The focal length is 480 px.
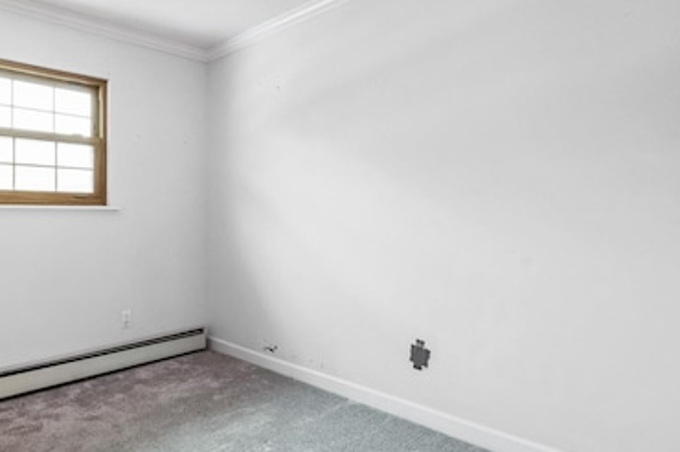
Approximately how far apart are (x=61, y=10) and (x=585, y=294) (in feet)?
11.4

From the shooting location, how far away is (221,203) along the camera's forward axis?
392 centimetres

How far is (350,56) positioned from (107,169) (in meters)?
1.91

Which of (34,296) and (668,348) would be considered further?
(34,296)

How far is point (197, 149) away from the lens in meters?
3.97

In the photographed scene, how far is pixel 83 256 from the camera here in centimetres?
321

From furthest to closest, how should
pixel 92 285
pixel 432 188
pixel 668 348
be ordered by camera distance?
1. pixel 92 285
2. pixel 432 188
3. pixel 668 348

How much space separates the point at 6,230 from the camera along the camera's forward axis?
280 cm

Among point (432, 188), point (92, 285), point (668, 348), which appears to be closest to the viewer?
point (668, 348)

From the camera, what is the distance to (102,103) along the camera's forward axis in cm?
333

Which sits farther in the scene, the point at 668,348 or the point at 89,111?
the point at 89,111

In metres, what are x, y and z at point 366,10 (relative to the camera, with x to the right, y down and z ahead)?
(0.13, -1.31, 2.97)

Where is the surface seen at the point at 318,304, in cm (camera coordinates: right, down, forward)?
(-17, 52, 330)

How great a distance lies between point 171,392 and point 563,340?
2.26 m

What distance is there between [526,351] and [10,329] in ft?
9.83

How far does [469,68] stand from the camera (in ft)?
8.51

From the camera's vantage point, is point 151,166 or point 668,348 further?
point 151,166

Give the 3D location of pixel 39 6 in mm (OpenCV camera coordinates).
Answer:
(-1992, -1458, 2880)

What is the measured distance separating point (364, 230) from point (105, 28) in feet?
7.77

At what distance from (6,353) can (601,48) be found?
3.62m

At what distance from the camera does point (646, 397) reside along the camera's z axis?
2.20 metres

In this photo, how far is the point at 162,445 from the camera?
2.37 meters

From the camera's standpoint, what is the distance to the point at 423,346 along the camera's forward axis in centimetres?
280
